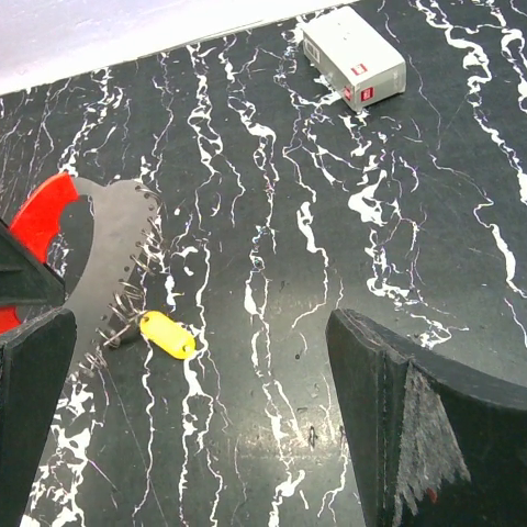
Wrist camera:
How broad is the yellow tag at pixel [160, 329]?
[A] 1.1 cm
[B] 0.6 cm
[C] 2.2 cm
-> C
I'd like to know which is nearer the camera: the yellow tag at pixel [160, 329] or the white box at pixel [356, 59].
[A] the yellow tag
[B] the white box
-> A
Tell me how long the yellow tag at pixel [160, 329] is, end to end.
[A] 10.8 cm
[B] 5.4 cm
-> B
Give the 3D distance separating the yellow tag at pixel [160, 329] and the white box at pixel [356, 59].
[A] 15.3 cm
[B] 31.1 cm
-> B
